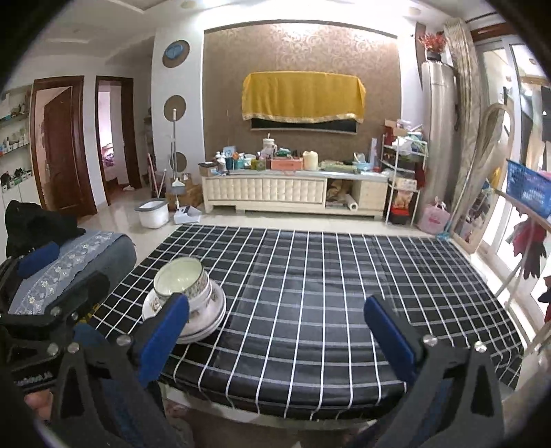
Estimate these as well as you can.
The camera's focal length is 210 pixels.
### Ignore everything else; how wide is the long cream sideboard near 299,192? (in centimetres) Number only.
37.1

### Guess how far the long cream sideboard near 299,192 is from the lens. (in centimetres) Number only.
183.5

